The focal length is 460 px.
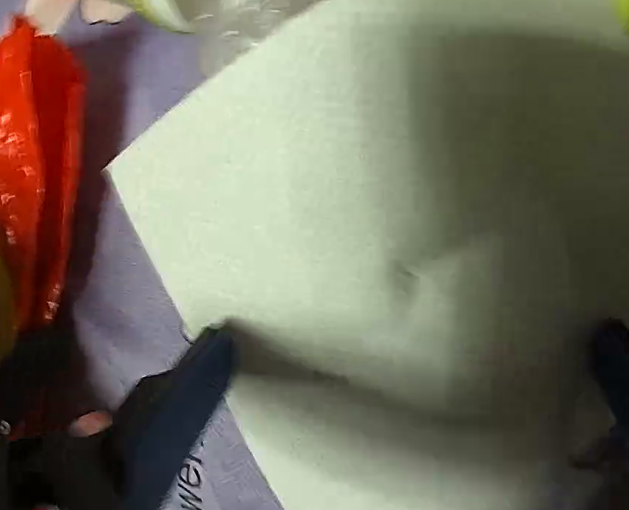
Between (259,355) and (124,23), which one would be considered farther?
(124,23)

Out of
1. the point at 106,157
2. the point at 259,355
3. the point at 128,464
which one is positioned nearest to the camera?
the point at 128,464

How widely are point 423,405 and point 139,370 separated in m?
0.097

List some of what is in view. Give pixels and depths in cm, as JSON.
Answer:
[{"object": "white foam sheet", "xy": [403, 172], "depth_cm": 9.1}]

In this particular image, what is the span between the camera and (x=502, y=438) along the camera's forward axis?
9.9 cm

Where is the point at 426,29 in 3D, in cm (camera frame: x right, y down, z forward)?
(2.2, -4.6, 8.2)

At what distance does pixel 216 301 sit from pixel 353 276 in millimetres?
40

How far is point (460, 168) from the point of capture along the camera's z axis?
8.8 cm

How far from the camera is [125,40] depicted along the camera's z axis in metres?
0.157

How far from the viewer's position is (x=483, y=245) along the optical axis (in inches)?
3.60

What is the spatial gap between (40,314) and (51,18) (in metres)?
0.148

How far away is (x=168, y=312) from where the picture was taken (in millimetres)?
142

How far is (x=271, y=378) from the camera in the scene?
118mm

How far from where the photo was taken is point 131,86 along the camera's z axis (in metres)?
0.153

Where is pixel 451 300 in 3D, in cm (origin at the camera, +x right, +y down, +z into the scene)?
(3.0, 1.0, 9.6)

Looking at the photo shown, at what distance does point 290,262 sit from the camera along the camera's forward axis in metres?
0.106

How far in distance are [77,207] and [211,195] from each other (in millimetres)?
84

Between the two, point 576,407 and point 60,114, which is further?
point 60,114
